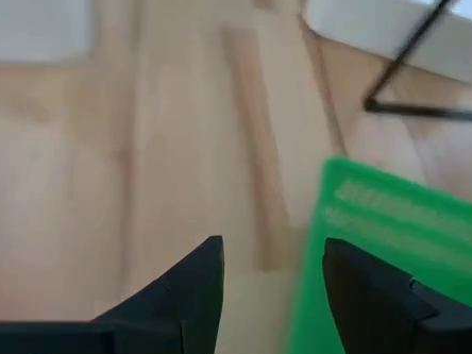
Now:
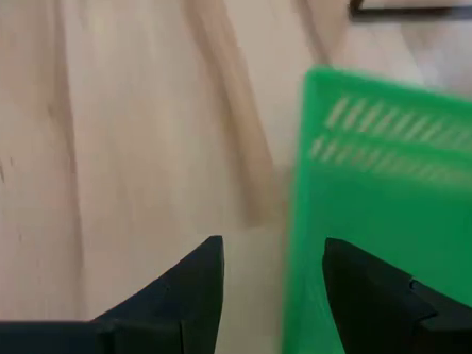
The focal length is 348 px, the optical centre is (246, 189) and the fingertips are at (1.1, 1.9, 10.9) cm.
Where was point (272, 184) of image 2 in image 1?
[288, 239]
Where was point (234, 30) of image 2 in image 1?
[269, 107]
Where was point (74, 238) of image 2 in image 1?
[121, 269]
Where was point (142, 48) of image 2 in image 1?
[195, 111]
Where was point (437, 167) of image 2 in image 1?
[427, 245]
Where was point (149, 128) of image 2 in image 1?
[193, 179]
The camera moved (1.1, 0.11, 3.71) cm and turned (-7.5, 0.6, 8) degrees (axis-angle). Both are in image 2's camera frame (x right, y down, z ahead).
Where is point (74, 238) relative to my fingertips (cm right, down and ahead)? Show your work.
Same point in image 1: (121, 269)
Lens distortion: small
Without the rotation = (121, 269) rotated by (7.5, -0.6, -8) degrees = (129, 239)
Disparity in x = 129 - 74 = 55 px
Pixels from centre = 129 - 246 = -117 px
Depth = (focal length * move right - pixels from centre * move ahead) / disparity = (348 * 1.1 - (-117) * 3.71) / 55 = (382.8 - (-434.07)) / 55 = 816.87 / 55 = 14.9 cm
Right of the camera = (x - centre x) * depth / focal length = (74 - 246) * 14.9 / 348 = -7.4 cm
Down from the camera = (y - centre y) * depth / focal length = (238 - 189) * 14.9 / 348 = 2.1 cm
Offset = (right, down, depth) - fingertips = (-7.4, 2.1, 14.9) - (1.1, 1.9, 10.9) = (-8.5, 0.2, 4.0) cm
If I closed now, would that point be between the fingertips? no
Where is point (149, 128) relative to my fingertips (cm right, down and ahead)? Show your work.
Same point in image 1: (193, 179)
Lens distortion: small
Without the rotation = (193, 179) rotated by (7.5, -0.6, -8) degrees = (185, 141)
Disparity in x = 185 - 149 = 36 px
Pixels from centre = 185 - 246 = -61 px
Depth = (focal length * move right - pixels from centre * move ahead) / disparity = (348 * 1.1 - (-61) * 3.71) / 36 = (382.8 - (-226.31)) / 36 = 609.11 / 36 = 16.9 cm
Right of the camera = (x - centre x) * depth / focal length = (149 - 246) * 16.9 / 348 = -4.7 cm
Down from the camera = (y - centre y) * depth / focal length = (128 - 189) * 16.9 / 348 = -3.0 cm
Offset = (right, down, depth) - fingertips = (-4.7, -3.0, 16.9) - (1.1, 1.9, 10.9) = (-5.8, -4.9, 6.0) cm
If I closed now, would that point be between the fingertips? no
